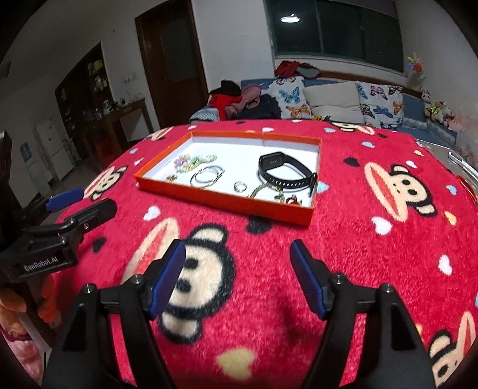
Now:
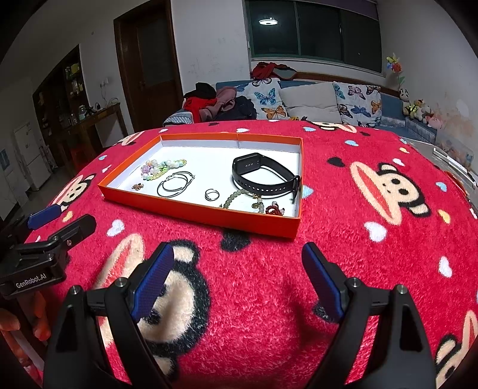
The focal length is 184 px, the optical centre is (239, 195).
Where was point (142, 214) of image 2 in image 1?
[176, 202]
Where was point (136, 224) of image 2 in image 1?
[172, 210]
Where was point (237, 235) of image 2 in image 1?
[261, 220]
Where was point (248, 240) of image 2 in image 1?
[270, 225]
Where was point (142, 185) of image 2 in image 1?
[176, 177]
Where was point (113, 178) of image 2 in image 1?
[147, 169]
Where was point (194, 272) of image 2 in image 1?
[222, 249]
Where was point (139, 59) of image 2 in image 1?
[163, 56]
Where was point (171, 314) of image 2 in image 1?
[201, 283]
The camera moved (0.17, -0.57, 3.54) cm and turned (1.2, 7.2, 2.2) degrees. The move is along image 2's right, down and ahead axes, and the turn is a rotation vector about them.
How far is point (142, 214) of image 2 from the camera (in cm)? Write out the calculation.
In image 1: (176, 202)
Lens distortion: too large to triangulate
Depth ≈ 21.7 cm
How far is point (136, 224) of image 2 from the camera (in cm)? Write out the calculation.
In image 1: (172, 210)
Lens distortion: too large to triangulate
Depth ≈ 20.5 cm
